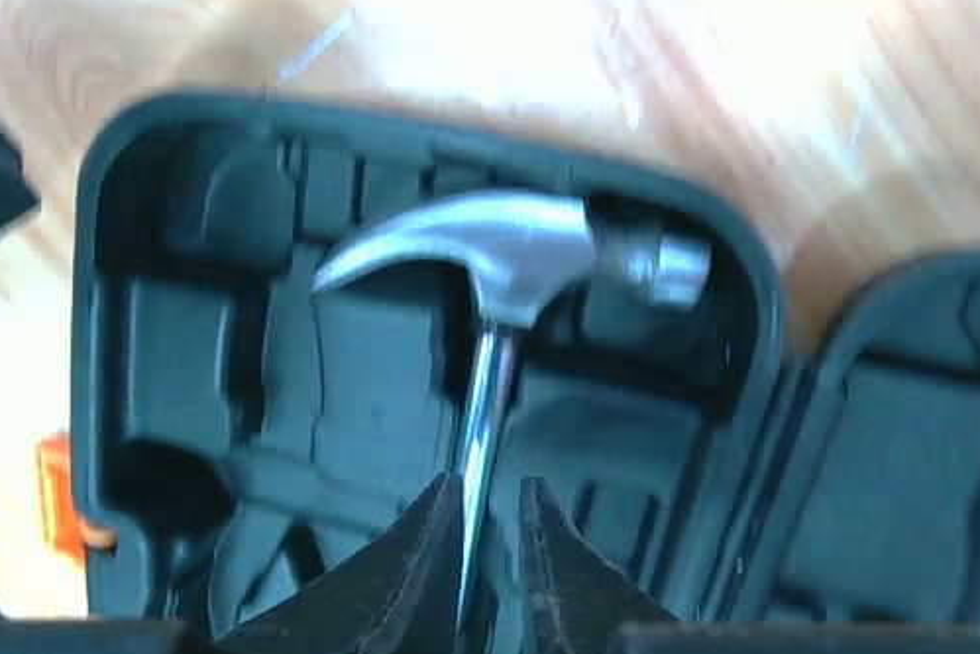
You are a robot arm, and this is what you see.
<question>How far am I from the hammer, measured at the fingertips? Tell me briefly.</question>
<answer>The hammer is located 49 mm from the end effector's fingertips.</answer>
